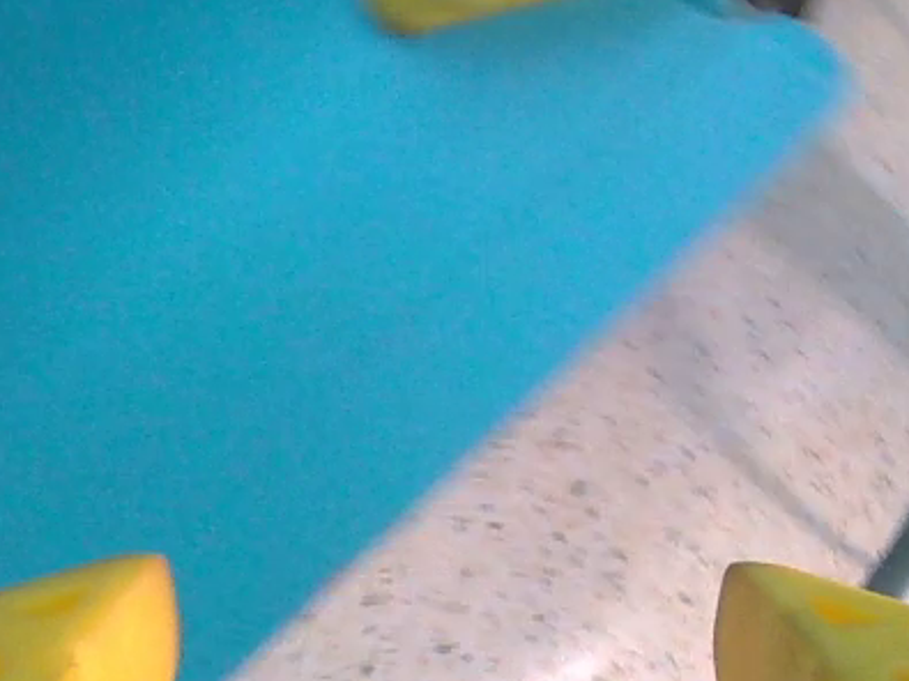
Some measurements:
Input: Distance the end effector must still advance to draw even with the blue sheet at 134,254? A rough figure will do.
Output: 0.09 metres
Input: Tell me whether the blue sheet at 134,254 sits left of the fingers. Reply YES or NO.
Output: YES
